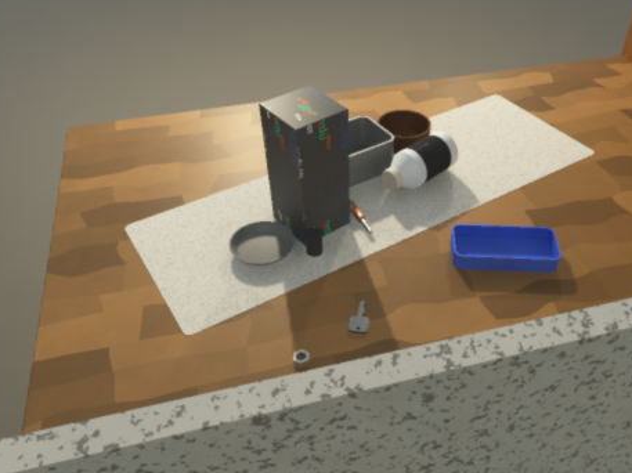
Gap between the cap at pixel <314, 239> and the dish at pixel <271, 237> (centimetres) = 1.4
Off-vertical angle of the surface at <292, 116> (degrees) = 89
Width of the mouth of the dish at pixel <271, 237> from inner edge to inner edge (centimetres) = 7.8
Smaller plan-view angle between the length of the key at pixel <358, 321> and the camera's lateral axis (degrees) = 79
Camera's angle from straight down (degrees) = 49
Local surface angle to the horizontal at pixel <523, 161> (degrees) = 0
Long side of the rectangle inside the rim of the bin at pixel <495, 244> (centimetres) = 12.4
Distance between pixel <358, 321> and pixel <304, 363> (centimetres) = 8.1
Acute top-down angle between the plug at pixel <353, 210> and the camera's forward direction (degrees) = 19
